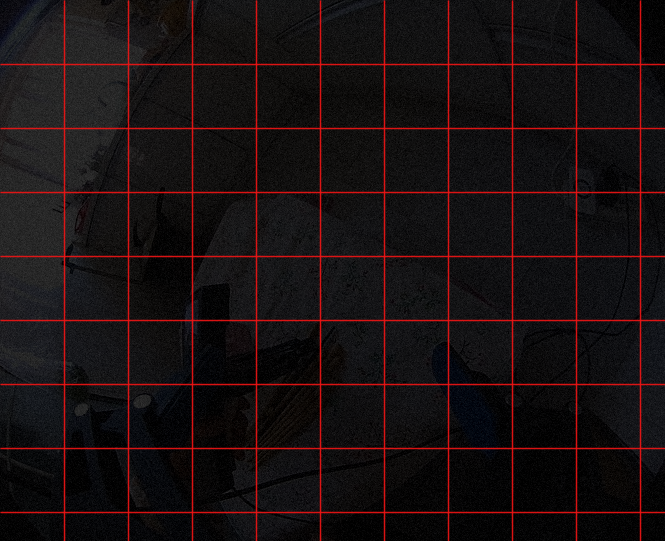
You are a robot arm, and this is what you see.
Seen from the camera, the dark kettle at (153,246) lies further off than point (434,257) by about 0.376 m.
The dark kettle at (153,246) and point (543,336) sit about 1.261 m from each other.
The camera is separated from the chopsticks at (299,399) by 0.301 m.
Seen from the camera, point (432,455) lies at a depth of 0.186 m.
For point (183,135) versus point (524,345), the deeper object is point (183,135).
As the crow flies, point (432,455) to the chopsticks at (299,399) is 0.179 m.
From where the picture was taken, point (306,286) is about 0.351 m away.
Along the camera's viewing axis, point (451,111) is 0.541 m out.
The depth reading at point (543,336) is 0.322 m.
